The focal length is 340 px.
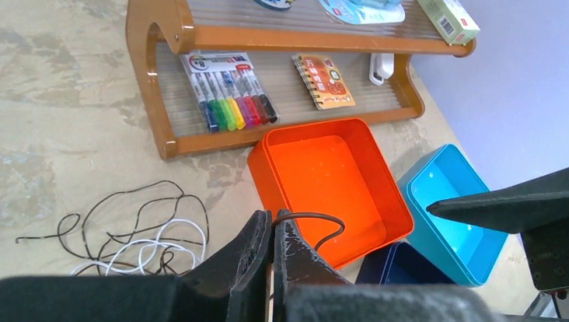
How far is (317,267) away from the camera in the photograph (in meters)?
0.08

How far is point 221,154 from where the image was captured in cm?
43.8

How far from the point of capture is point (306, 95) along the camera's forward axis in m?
0.54

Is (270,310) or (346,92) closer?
(270,310)

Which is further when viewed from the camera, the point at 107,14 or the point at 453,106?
the point at 453,106

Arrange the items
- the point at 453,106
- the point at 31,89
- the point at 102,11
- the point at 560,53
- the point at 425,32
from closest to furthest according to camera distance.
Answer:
1. the point at 31,89
2. the point at 102,11
3. the point at 425,32
4. the point at 560,53
5. the point at 453,106

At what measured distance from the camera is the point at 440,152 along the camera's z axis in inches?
22.17

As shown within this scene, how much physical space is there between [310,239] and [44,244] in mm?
289

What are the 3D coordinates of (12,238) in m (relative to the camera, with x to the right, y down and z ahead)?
(-0.245, 0.070, 0.304)

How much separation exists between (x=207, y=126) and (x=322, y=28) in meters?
0.18

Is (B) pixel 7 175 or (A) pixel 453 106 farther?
(A) pixel 453 106

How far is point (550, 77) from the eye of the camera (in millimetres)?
595

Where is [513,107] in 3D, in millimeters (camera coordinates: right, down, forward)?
(459, -107, 653)

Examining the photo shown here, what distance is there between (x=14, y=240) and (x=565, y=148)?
0.82 meters

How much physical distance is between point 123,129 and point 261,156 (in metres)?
0.16

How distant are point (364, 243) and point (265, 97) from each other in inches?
9.88

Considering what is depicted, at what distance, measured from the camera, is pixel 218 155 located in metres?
0.43

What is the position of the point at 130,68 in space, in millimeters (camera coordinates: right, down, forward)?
(-197, -119, 429)

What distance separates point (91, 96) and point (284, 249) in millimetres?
386

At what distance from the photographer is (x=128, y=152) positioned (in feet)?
1.25

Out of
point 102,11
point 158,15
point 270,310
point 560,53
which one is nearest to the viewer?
point 270,310

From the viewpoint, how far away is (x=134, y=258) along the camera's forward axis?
0.34 meters

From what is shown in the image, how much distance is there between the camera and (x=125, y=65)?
0.43 metres
